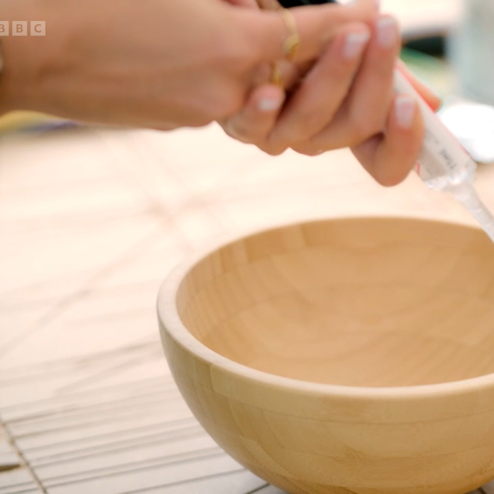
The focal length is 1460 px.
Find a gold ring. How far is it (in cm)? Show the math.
Position in the image: (291, 35)
Edge pixels: (287, 9), (293, 61)
Apparent size = √((293 - 287)² + (61 - 9)²) = 52 px
Physical size ≈ 1.9 cm
Distance = focal length · physical size / apparent size = 1460 · 1.9 / 52 = 53.3 cm
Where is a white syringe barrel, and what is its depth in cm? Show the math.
Position in the image: (437, 147)
Edge pixels: (398, 70), (457, 185)
Apparent size = √((457 - 398)² + (185 - 70)²) = 129 px
Physical size ≈ 5.1 cm
Distance = focal length · physical size / apparent size = 1460 · 5.1 / 129 = 57.7 cm
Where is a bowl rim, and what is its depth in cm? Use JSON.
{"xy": [374, 393], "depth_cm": 50.4}
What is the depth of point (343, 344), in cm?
64.8
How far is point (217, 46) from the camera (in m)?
0.511
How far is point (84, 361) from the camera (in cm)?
69.6
